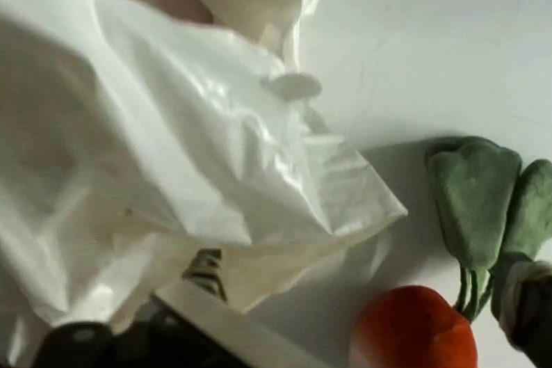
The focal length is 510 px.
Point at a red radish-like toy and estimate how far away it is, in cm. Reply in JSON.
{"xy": [414, 334], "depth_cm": 29.0}
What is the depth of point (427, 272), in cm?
34.2
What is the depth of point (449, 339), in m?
0.285
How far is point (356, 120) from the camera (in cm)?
32.1
